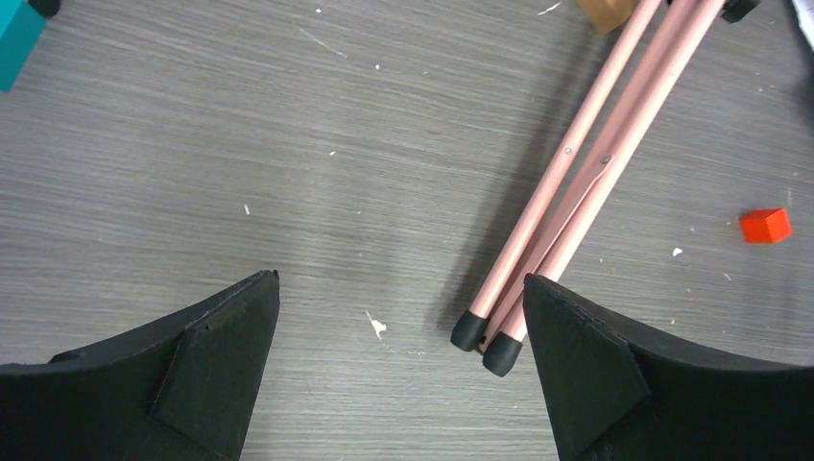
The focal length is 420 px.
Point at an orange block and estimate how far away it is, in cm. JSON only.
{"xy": [764, 223], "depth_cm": 37.2}
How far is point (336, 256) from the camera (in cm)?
29.2
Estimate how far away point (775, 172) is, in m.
0.406
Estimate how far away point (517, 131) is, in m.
0.332
